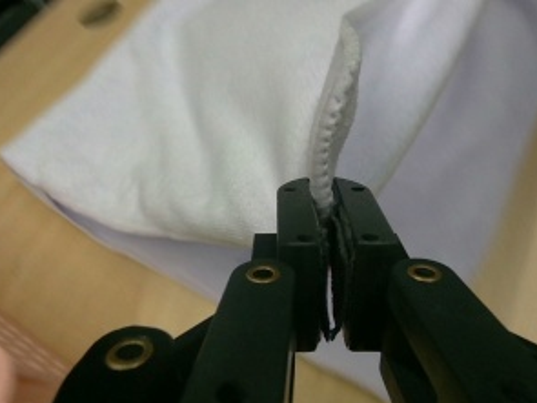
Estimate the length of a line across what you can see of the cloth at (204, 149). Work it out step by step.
Actual size ≈ 39.3 cm
Edge pixels: (4, 149), (523, 149)
Size in pixels = 523 - 4 = 519 px
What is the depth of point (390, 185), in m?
0.26
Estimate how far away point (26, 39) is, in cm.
44.4
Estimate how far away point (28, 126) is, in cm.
36.3
